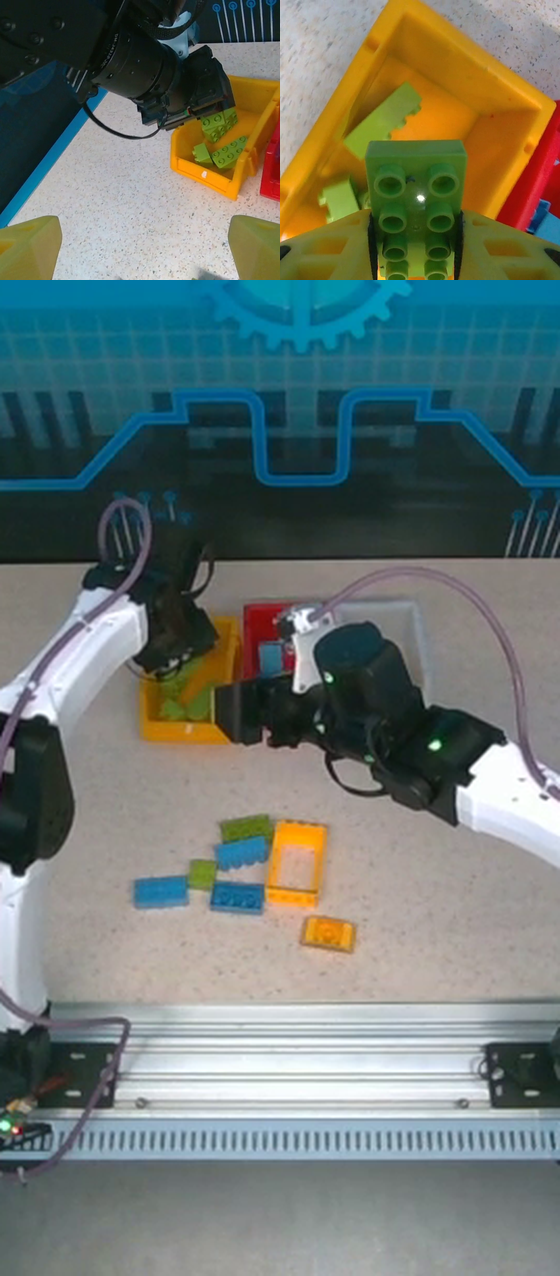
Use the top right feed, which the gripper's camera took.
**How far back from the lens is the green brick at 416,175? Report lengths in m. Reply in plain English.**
The estimated depth of the green brick at 416,175 from the camera is 0.07 m.

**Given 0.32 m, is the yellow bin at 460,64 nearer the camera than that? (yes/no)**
yes

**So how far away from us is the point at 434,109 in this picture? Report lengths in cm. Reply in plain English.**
The distance from the camera to the point at 434,109 is 20 cm.

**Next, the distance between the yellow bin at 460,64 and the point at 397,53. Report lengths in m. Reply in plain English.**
The real-world distance between the yellow bin at 460,64 and the point at 397,53 is approximately 0.06 m.

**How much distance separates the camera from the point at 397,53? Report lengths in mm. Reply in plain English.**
In this image, the depth of the point at 397,53 is roughly 177 mm.

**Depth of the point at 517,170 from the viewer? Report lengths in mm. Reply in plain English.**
The distance between the lens and the point at 517,170 is 143 mm.

